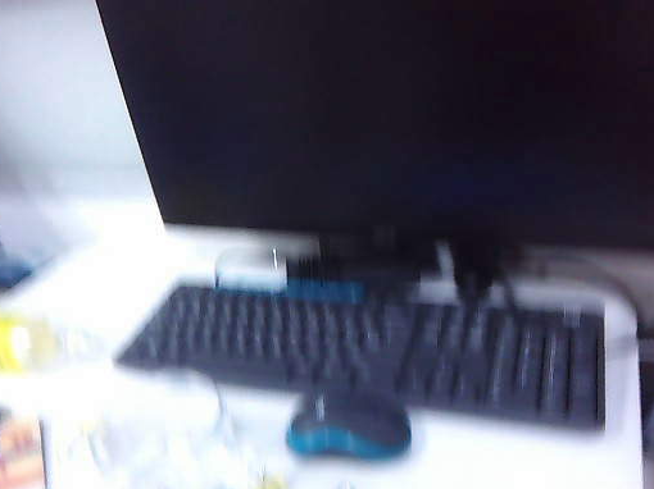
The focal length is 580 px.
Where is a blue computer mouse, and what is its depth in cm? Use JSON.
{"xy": [344, 423], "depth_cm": 43.4}
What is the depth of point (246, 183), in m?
0.59
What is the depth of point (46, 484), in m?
0.47
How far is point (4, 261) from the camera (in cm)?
95.0
